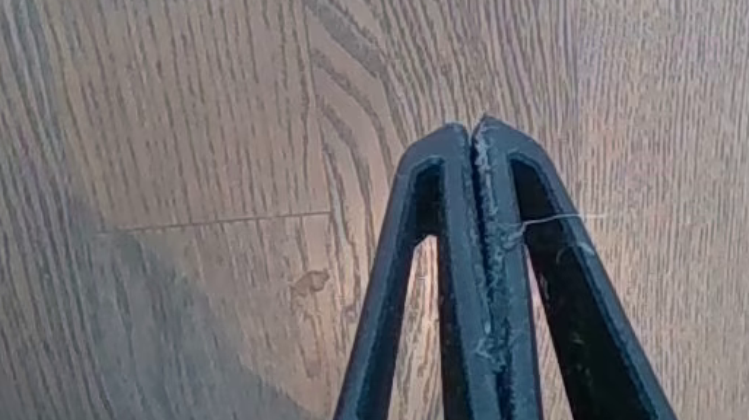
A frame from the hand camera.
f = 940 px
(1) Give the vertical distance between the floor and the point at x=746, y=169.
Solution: about 0.0cm
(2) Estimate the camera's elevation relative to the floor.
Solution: about 43.1cm
